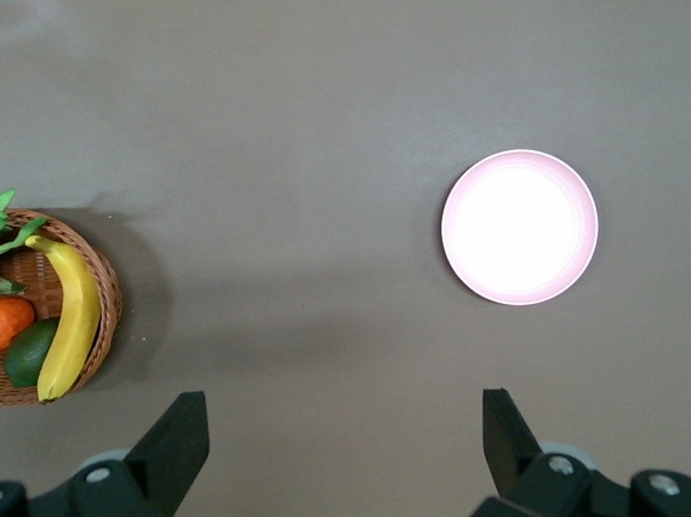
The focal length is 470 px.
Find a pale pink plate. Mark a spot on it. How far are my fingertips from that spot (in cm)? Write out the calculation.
Where the fingertips would meet: pixel (345, 398), depth ≈ 16.4 cm
Pale pink plate: pixel (521, 227), depth ≈ 61.0 cm
Forward = object depth − fingertip depth = 61.0 − 16.4 = 44.6 cm
Right of the fingertips ≈ 20.0 cm
Down from the fingertips ≈ -6.1 cm
Distance = √(forward² + right² + down²) = √(44.6² + 20.0² + (-6.1)²) = 49.3 cm
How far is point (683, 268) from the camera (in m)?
0.61
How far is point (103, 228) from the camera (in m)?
0.63
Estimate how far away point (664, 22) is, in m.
0.60
